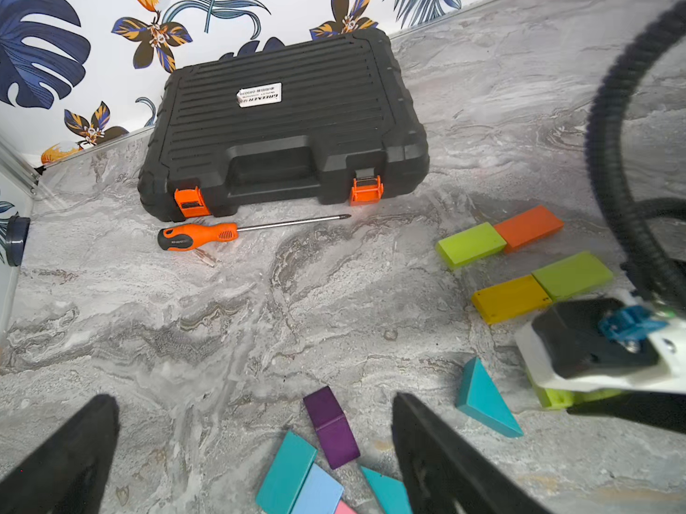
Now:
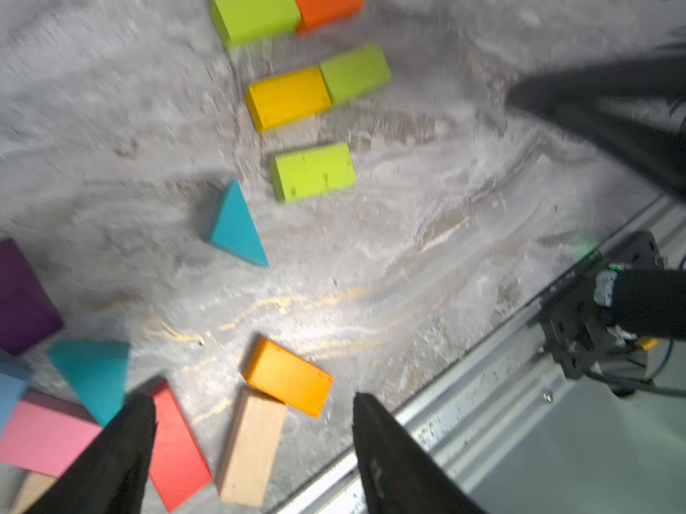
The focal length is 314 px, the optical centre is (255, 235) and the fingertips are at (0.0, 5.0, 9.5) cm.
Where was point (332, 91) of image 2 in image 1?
[551, 291]
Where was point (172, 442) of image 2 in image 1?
out of view
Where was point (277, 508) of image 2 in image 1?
out of view
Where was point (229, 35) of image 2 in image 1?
[452, 261]
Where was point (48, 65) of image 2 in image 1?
[345, 289]
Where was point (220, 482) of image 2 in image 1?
out of view
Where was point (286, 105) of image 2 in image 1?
[509, 304]
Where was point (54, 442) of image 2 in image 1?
out of view
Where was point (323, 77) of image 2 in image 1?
[538, 281]
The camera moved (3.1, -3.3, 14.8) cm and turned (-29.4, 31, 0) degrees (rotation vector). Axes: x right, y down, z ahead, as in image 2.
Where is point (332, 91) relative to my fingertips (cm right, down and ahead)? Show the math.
Same point in image 1: (551, 291)
Lens distortion: small, but non-square pixels can throw off triangulation
Estimated depth ≈ 23.4 cm
Right of the camera ≈ 5.8 cm
Down from the camera ≈ -10.0 cm
From the fingertips = (right, down, depth) − fingertips = (5.8, -10.0, 23.4) − (0.0, 5.0, 9.5) = (5.8, -15.0, 13.9) cm
Would closing now pinch that exact spot? no
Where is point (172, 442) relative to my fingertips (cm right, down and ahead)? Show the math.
Same point in image 1: out of view, so can't triangulate
Estimated depth ≈ 18.7 cm
Right of the camera ≈ -4.9 cm
Down from the camera ≈ 11.6 cm
From the fingertips = (right, down, depth) − fingertips = (-4.9, 11.6, 18.7) − (0.0, 5.0, 9.5) = (-4.9, 6.6, 9.2) cm
Would closing now pinch that exact spot? no
